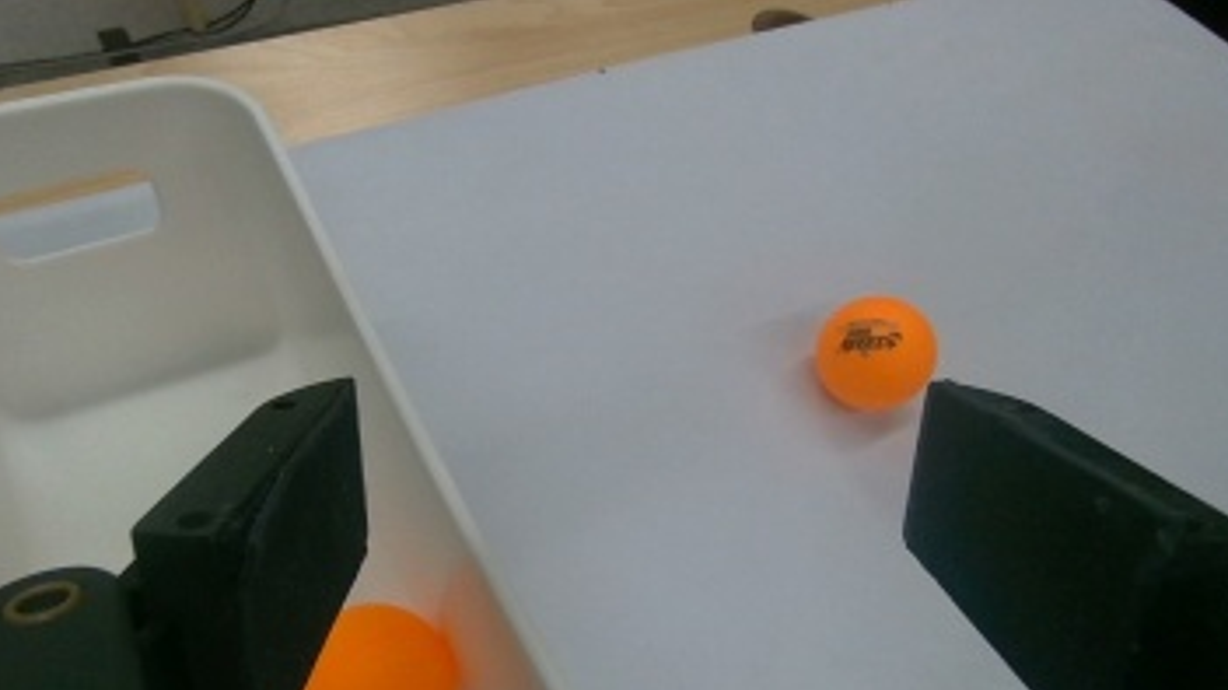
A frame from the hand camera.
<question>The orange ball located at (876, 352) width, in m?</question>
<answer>Approximately 0.040 meters.</answer>
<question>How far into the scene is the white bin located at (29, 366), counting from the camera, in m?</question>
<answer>0.219 meters, roughly.</answer>
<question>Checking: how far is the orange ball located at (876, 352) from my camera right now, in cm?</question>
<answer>Maybe 25.3 centimeters.</answer>
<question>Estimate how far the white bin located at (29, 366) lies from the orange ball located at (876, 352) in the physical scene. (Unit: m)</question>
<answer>~0.262 meters</answer>
